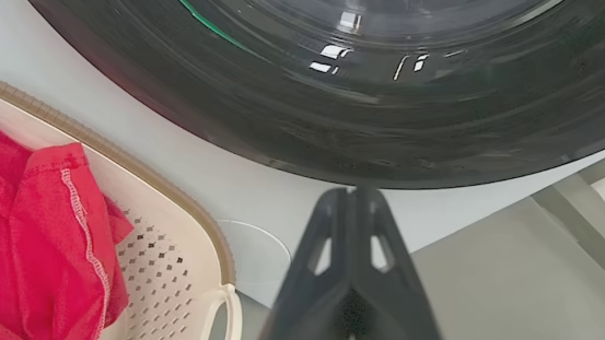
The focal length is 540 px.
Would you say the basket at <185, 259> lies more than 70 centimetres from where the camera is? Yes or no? No.
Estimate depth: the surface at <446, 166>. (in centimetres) Maybe 37.1 centimetres.
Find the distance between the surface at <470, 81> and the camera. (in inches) It's 13.2 inches away.
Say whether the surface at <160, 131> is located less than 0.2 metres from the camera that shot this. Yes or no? No.
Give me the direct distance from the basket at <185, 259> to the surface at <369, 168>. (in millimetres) About 195 millimetres apart.
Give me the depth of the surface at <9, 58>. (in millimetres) Estimated at 418 millimetres.
